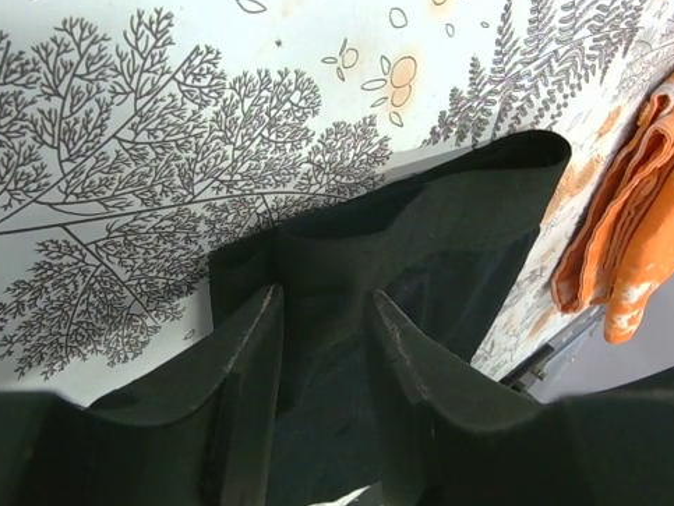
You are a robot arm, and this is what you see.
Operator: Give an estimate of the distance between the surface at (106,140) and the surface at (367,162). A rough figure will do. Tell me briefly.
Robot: 9 centimetres or so.
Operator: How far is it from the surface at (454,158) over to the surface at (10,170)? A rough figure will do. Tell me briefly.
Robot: Somewhere around 15 centimetres.
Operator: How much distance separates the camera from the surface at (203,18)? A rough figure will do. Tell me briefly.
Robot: It's 10 centimetres away.
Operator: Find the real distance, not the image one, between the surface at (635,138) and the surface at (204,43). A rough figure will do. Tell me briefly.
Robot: ~32 centimetres
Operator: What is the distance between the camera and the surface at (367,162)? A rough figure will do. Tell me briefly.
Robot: About 17 centimetres from the camera.
